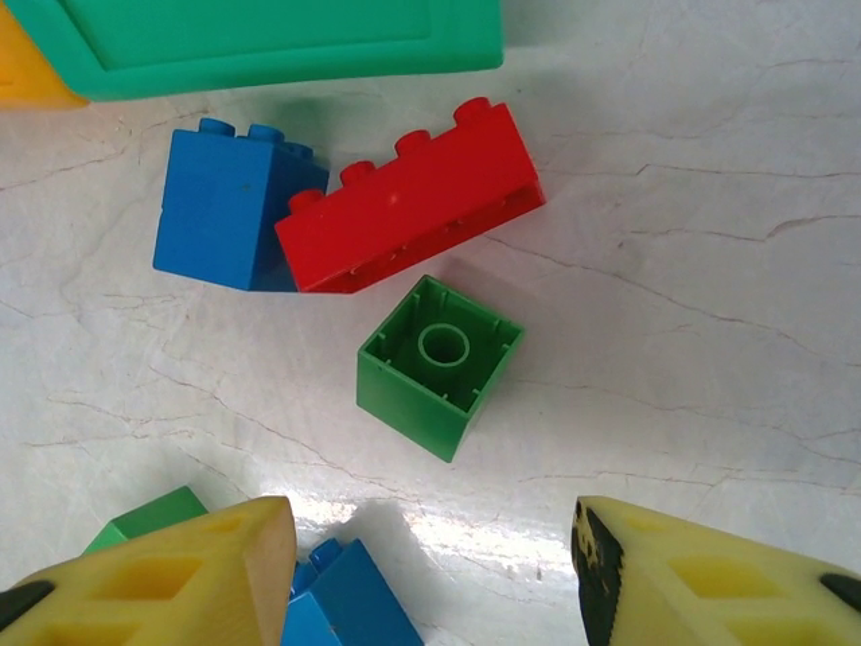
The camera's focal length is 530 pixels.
- Does the right half of the photo contain more or less of the blue brick at [232, 185] than the left half?
- less
- If the photo is flipped horizontally, on which side of the green lego at [437, 355] would the blue brick at [232, 185] appear: right or left?
- right
- In OpenGL-style texture coordinates with v = 0 at the bottom of the image, which has the smaller v, the blue brick at [232, 185] or the green lego at [437, 355]?
- the green lego
